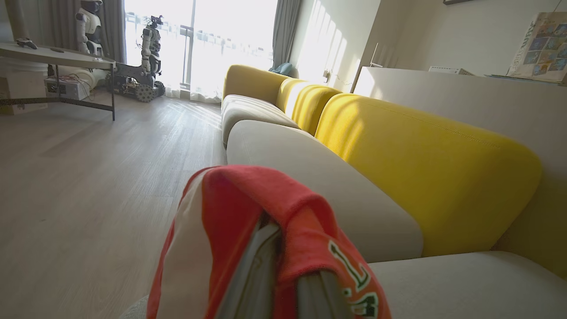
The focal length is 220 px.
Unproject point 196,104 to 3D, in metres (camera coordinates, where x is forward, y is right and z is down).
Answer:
(3.228, -1.262, -0.793)

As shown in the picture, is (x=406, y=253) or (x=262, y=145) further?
(x=262, y=145)

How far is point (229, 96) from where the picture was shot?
2.383 metres

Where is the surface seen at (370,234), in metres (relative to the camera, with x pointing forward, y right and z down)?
(0.619, 0.248, 0.211)

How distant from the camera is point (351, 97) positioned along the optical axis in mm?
1376

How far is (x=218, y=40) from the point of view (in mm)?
3311

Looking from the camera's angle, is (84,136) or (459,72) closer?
(459,72)

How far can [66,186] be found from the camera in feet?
3.295

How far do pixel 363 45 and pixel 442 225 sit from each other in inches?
63.57

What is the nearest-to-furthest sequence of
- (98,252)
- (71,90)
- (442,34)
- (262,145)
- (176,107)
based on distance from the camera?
(98,252), (262,145), (442,34), (71,90), (176,107)

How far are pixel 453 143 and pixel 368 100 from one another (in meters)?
0.606

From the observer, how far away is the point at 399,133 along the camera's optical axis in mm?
918

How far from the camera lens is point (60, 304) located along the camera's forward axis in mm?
563

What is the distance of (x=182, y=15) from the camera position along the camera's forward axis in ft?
10.128

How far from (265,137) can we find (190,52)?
112.74 inches

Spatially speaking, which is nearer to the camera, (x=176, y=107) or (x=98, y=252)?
(x=98, y=252)

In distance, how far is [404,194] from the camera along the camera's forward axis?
0.831 meters

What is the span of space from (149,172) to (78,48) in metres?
2.310

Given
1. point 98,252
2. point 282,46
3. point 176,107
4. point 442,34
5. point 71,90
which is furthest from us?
point 282,46

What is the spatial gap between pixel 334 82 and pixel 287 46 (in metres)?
1.819

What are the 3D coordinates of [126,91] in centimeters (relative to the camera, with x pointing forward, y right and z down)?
(270.3, -193.1, -84.3)

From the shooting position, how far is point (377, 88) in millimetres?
1554

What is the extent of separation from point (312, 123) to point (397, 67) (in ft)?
2.925
